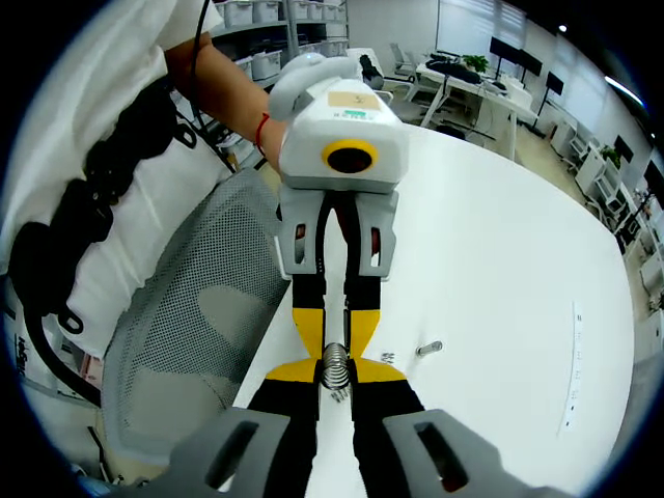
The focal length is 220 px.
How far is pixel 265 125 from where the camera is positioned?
177 mm

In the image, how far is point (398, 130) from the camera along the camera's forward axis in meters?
0.090

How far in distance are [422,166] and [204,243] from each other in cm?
46.9

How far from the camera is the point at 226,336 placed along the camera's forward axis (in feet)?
0.929

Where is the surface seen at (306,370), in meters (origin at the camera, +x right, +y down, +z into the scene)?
(-0.014, 0.052, 0.090)

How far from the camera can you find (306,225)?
14.6 centimetres

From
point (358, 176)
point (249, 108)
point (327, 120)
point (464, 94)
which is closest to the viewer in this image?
point (327, 120)

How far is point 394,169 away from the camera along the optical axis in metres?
0.115

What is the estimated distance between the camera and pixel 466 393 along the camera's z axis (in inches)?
8.58

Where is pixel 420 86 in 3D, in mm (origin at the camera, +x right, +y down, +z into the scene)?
(768, -1555, 1434)

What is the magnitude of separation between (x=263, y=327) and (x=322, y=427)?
0.188 m

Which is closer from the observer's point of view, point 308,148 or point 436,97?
point 308,148

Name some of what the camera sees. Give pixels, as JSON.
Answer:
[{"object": "grey mesh chair", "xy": [198, 323]}]

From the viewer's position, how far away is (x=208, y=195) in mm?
234

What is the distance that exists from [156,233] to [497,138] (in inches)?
120.27

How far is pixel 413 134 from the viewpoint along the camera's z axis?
0.539 metres

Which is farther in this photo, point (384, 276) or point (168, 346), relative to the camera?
point (168, 346)

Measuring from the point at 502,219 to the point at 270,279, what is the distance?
478 mm
